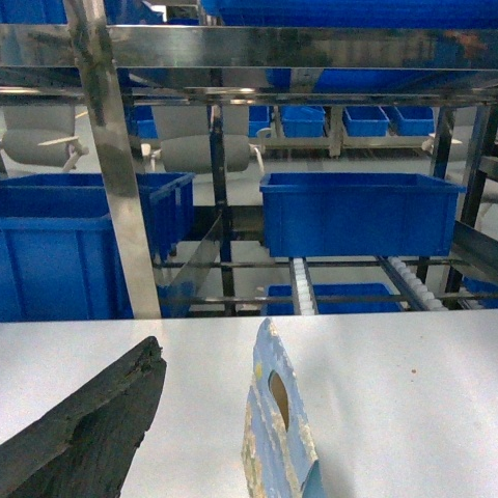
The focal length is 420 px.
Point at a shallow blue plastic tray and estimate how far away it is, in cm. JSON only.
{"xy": [323, 217], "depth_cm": 94.6}
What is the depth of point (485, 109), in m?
1.07
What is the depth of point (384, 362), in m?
0.50
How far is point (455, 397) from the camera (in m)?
0.45
